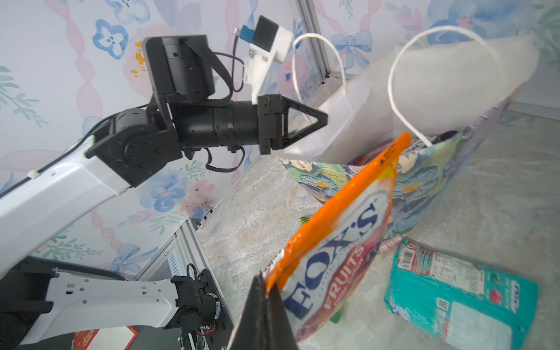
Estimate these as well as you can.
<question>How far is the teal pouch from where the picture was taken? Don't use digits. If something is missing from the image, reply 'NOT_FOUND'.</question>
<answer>twenty-eight centimetres</answer>
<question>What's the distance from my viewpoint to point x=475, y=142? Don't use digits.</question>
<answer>twenty centimetres</answer>
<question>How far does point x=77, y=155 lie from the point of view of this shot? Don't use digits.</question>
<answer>twenty centimetres</answer>
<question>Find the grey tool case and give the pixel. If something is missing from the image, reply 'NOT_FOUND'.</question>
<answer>NOT_FOUND</answer>
